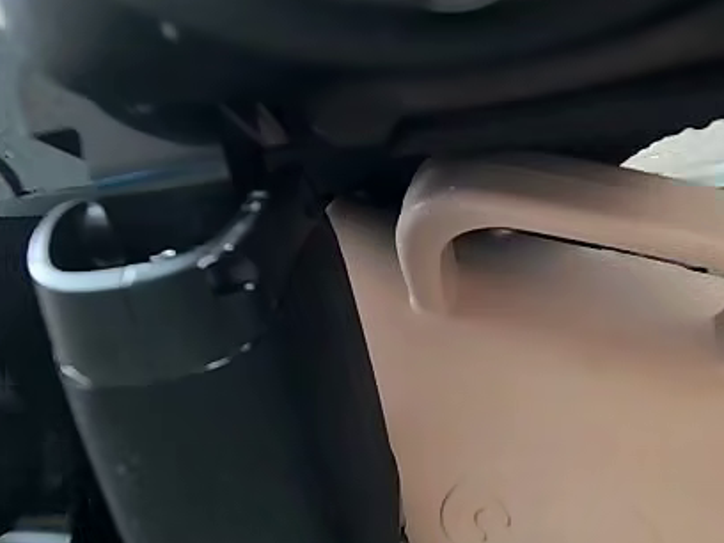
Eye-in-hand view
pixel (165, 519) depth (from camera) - 5.6 cm
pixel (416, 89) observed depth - 5.2 cm
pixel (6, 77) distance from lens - 16.3 cm
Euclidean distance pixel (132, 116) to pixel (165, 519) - 4.1 cm
